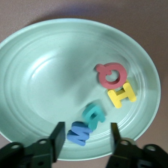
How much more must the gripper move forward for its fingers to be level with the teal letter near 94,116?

2.9 cm.

